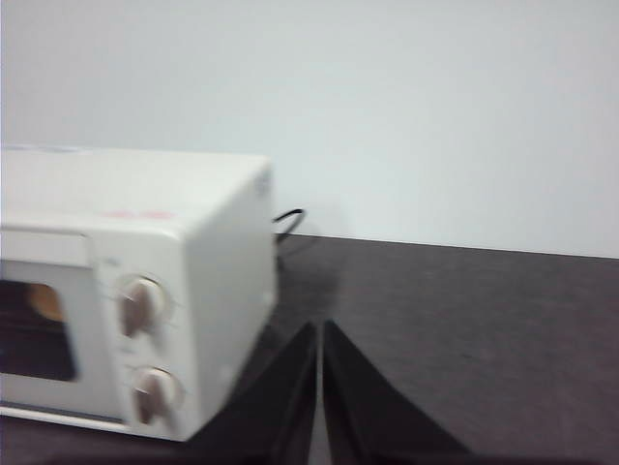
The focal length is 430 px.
The nearer to the camera, of the spot at (x=18, y=214) and the spot at (x=458, y=179), is the spot at (x=18, y=214).
Seen from the camera, the bread at (x=44, y=303) lies at a depth of 31 centimeters.
In this image, the depth of the spot at (x=499, y=89) is roughly 62 centimeters.
The spot at (x=551, y=74) has a depth from the camera of 60 centimeters.
The camera is separated from the spot at (x=451, y=122) by 65 centimeters.
As the crow flies, the bread at (x=44, y=303) to the spot at (x=458, y=179) is 57 centimeters.
distance from the spot at (x=18, y=214) to the spot at (x=451, y=122) is roughly 56 centimeters
